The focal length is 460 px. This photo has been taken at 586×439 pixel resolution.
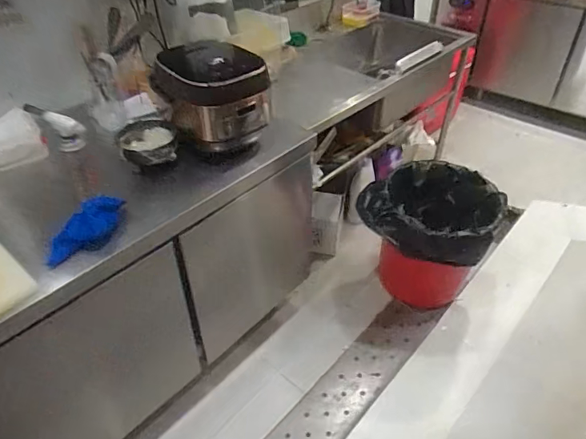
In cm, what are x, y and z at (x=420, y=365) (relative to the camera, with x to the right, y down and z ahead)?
(50.3, 57.6, 179.5)

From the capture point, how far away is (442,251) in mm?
1711

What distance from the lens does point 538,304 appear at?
6.590 ft

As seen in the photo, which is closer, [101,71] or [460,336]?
[101,71]

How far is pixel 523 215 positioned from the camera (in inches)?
93.41

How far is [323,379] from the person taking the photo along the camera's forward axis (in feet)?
5.577

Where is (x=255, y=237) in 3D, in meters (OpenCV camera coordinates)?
(-0.188, 0.091, 2.301)

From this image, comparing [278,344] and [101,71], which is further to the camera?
[278,344]

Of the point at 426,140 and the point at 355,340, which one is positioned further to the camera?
the point at 426,140

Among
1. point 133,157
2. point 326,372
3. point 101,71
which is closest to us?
point 133,157

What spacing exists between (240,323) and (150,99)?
1349 mm

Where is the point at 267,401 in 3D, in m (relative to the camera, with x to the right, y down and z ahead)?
(-0.091, 0.656, 1.641)

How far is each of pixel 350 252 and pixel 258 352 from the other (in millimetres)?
713

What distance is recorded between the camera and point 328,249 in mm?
2168

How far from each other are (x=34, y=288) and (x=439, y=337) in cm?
149.7

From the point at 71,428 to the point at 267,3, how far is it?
6.398 ft

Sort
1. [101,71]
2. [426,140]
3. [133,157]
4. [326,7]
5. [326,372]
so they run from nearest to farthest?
[133,157], [101,71], [326,372], [326,7], [426,140]

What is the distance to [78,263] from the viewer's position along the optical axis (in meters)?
1.044

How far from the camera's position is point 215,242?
2.371m

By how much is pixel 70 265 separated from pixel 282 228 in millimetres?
1276

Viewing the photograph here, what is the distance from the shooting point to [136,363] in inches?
57.63

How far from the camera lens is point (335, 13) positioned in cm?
239.7

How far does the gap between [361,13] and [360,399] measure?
1.934 metres
